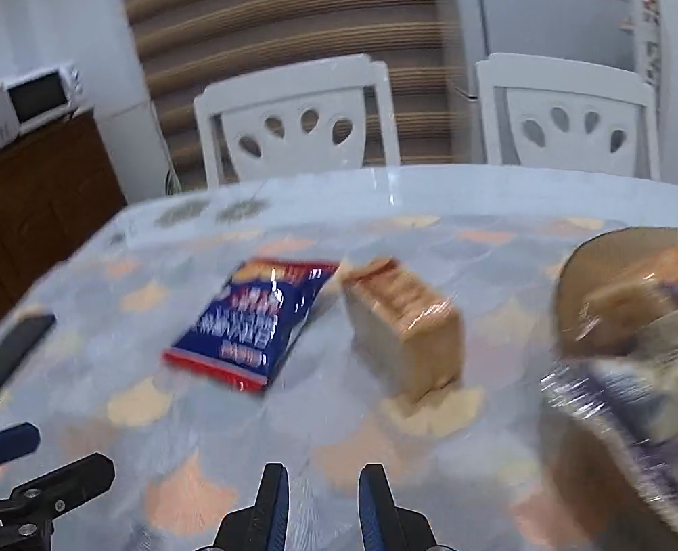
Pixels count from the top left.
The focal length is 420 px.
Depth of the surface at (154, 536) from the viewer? Somewhere near 15.7 cm.
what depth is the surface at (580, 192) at Somewhere near 40.2 cm.
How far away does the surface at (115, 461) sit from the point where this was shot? That's 20.4 cm.
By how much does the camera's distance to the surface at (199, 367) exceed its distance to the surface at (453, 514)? 9.7 cm more distance.
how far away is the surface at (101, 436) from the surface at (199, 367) Roughly 8.5 cm.
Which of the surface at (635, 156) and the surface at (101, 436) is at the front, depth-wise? The surface at (101, 436) is in front.
